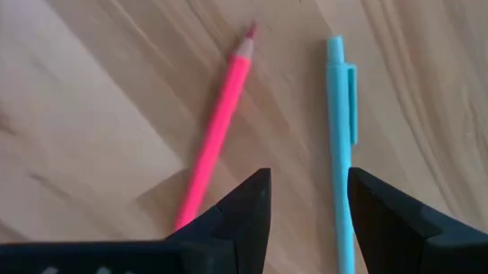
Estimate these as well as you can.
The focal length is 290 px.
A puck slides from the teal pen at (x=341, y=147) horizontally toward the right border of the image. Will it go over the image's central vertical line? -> no
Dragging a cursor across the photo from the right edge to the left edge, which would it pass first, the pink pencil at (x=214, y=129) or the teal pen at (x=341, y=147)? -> the teal pen
